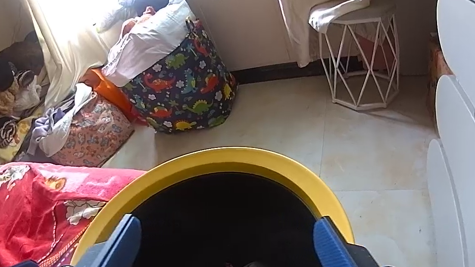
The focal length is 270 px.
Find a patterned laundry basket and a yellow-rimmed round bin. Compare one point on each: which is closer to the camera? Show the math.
Patterned laundry basket: pixel (187, 90), depth ≈ 117.7 cm
Yellow-rimmed round bin: pixel (208, 209), depth ≈ 32.2 cm
Comparison: 32.2 < 117.7
Closer to the camera: yellow-rimmed round bin
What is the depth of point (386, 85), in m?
1.038
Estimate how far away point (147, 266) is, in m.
0.301
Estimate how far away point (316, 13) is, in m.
0.891
